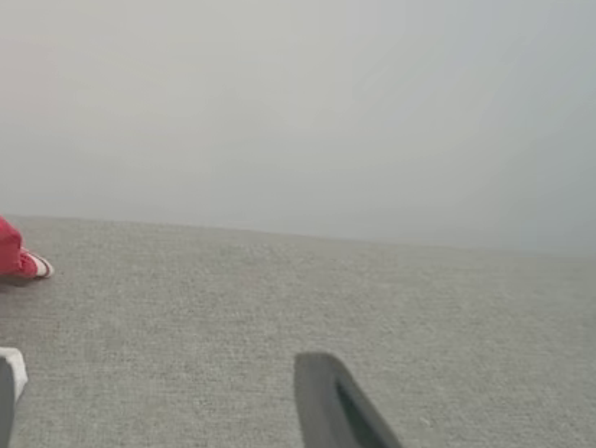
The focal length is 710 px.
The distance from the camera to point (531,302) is 41.5 centimetres.
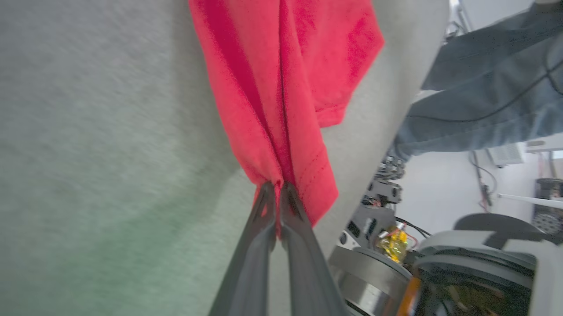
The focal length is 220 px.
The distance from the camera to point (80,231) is 10.1 centimetres.
